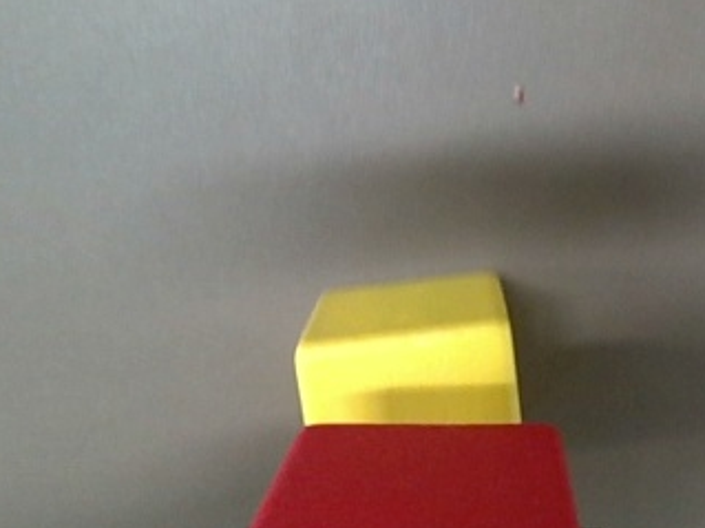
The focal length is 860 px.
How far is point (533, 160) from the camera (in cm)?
23.3
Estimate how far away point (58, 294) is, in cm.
23.6
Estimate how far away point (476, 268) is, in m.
0.239
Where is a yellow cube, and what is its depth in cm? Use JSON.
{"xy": [409, 352], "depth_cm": 19.5}
